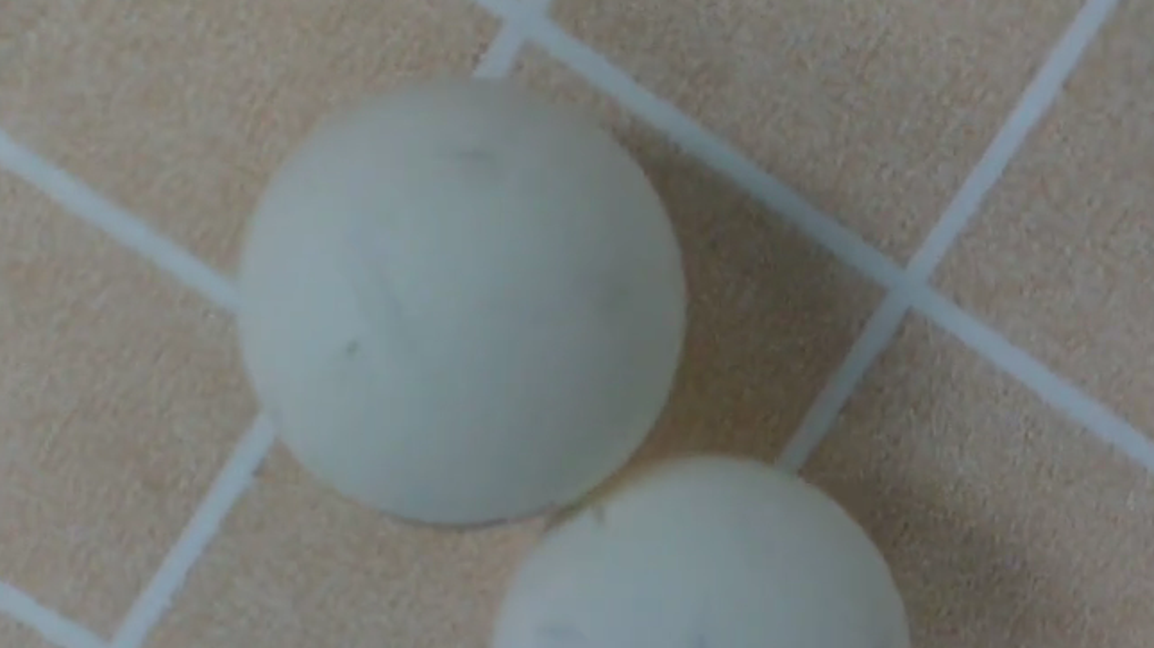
width of the table tennis ball at x=462, y=314?
a) 3.7 cm b) 2.0 cm
=> a
What is the distance between the camera and the table tennis ball at x=462, y=314?
a) 9.0 cm b) 12.8 cm c) 6.3 cm
=> b
